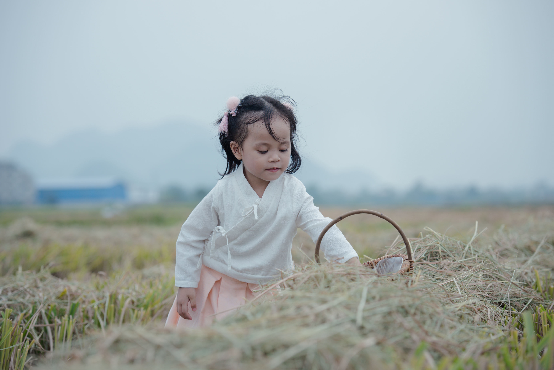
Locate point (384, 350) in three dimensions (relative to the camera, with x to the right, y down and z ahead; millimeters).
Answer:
(281, 434, 952)

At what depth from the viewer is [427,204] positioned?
120 ft

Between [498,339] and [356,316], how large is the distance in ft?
2.32

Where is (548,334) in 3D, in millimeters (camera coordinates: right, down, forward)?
(864, 475, 1154)

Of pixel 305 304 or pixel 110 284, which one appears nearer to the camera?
pixel 305 304

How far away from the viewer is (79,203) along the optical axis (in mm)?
50406

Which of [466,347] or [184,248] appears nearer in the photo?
[466,347]

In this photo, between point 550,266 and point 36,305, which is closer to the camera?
point 36,305

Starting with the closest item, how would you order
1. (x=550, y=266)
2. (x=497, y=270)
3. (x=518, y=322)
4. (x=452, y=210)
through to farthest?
(x=518, y=322), (x=497, y=270), (x=550, y=266), (x=452, y=210)

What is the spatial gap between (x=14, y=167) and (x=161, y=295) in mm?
61247

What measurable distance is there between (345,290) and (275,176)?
0.84 metres

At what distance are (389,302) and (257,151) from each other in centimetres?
103

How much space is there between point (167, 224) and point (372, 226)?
6413 millimetres

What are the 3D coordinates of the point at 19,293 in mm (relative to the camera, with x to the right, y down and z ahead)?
(-1705, 719, 2402)

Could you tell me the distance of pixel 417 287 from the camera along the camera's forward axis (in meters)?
1.39

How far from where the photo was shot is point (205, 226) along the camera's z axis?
2055 millimetres

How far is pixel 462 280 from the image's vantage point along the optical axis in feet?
6.09

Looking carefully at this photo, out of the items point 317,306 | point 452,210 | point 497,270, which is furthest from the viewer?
point 452,210

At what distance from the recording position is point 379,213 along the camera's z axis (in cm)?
173

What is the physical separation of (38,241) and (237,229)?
452 centimetres

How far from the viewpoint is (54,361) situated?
108cm

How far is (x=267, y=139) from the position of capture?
6.07 ft

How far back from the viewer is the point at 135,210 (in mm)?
18656
